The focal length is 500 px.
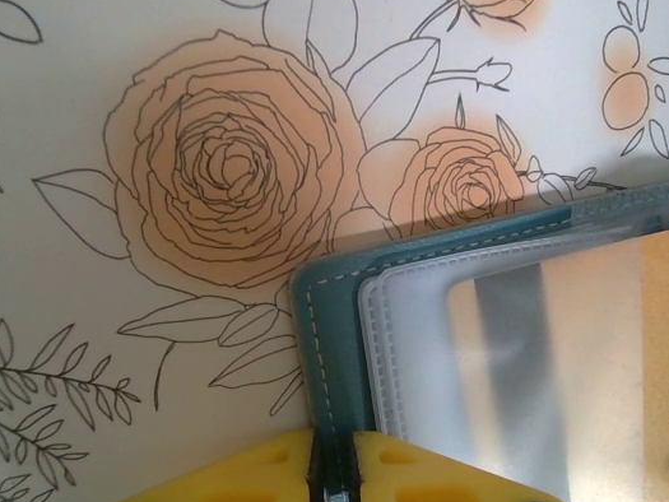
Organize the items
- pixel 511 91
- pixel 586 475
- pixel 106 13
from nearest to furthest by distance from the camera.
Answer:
pixel 106 13 → pixel 511 91 → pixel 586 475

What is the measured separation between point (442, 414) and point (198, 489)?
0.166 feet

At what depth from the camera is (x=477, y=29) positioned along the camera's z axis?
0.290 ft

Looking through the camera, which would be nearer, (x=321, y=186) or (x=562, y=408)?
(x=321, y=186)

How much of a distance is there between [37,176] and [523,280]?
0.283 feet

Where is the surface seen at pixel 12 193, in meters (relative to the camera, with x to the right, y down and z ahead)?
(-0.045, -0.008, 0.068)

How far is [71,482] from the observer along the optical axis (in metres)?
0.078

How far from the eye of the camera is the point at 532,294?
0.328 feet

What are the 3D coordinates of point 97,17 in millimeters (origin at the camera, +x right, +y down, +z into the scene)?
(-32, -32, 68)

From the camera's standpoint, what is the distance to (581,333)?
0.106m

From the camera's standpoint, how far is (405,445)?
0.080 metres

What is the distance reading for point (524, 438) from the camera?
0.105 m

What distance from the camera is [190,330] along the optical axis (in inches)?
3.16

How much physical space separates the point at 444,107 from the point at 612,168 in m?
0.043

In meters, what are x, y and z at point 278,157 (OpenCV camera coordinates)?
(-0.009, -0.015, 0.080)

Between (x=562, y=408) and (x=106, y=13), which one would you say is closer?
(x=106, y=13)

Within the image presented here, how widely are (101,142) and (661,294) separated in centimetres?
11.8

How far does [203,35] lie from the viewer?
7.3 centimetres

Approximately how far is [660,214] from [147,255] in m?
0.105

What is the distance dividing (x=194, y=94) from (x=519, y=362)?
7.9 cm

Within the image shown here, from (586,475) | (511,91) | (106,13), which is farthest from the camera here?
(586,475)

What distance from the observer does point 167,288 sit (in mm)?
78

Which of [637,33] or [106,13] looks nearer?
[106,13]
